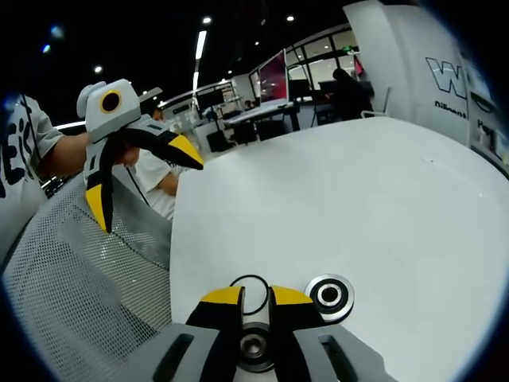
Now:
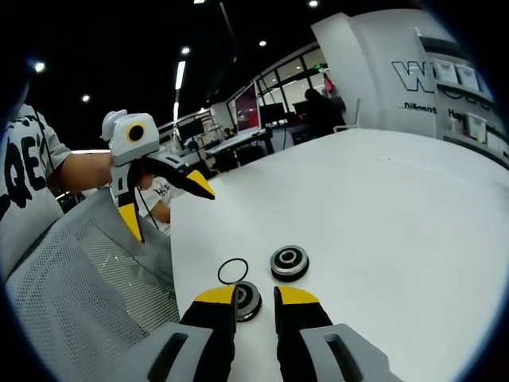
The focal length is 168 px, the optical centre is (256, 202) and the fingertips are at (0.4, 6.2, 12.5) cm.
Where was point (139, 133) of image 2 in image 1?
[114, 102]
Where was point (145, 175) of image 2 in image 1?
[129, 149]
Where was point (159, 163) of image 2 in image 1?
[143, 135]
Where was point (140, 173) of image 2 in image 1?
[123, 147]
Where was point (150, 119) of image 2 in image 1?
[128, 86]
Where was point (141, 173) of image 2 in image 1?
[124, 147]
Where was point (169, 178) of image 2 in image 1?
[151, 148]
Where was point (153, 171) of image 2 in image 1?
[135, 143]
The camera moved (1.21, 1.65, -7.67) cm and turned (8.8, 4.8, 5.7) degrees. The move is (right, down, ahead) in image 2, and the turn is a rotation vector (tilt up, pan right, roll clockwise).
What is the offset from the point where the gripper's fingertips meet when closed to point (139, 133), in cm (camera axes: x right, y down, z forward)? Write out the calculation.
In image 1: (114, 102)
Lens distortion: too large to triangulate
Depth by eye ≈ 17.4 cm
Right of the camera ≈ -15.9 cm
Down from the camera ≈ -9.4 cm
Offset = (right, down, depth) − fingertips = (-15.9, -9.4, 17.4) − (0.4, 6.2, 12.5) = (-16.3, -15.6, 4.9) cm
Between the fingers? no
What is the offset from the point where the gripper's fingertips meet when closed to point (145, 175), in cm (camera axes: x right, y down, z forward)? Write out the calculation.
In image 1: (129, 149)
Lens distortion: too large to triangulate
Depth by eye ≈ 22.9 cm
Right of the camera ≈ -18.0 cm
Down from the camera ≈ -4.3 cm
Offset = (right, down, depth) − fingertips = (-18.0, -4.3, 22.9) − (0.4, 6.2, 12.5) = (-18.4, -10.5, 10.4) cm
Between the fingers? no
